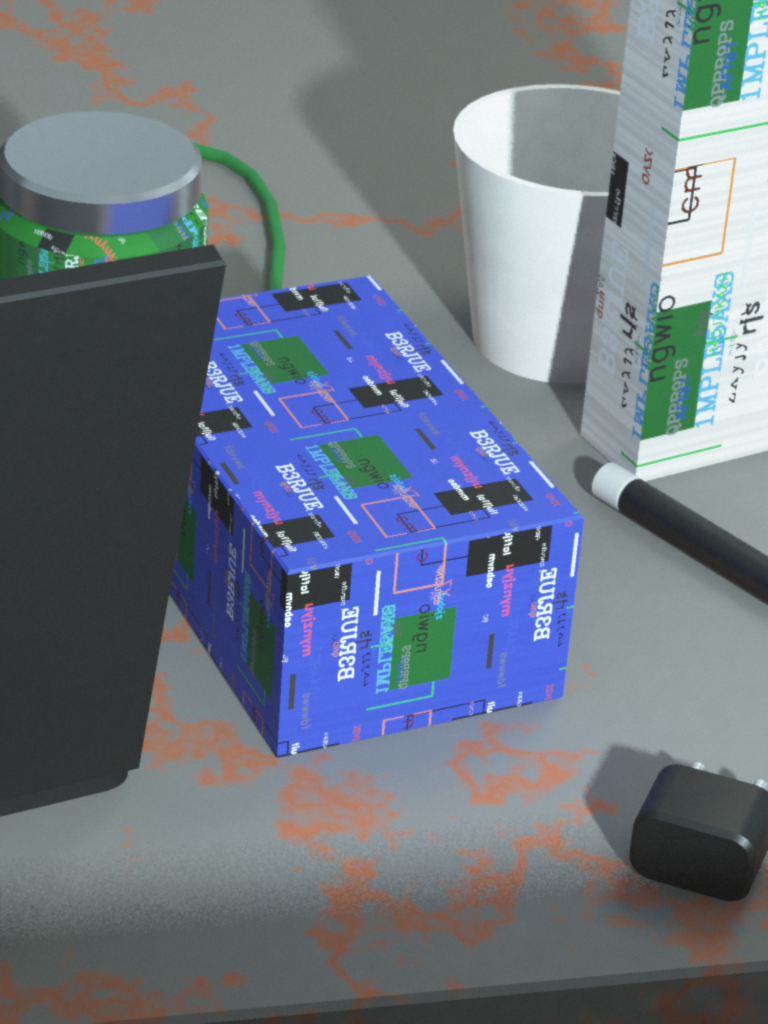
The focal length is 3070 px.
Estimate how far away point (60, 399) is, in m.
0.762
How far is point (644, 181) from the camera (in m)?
1.004
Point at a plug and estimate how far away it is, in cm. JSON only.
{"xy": [701, 832], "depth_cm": 85.6}
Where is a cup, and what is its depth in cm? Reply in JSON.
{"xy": [535, 225], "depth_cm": 106.4}
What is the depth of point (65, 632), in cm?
82.9
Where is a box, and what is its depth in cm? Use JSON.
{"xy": [365, 528], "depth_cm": 89.4}
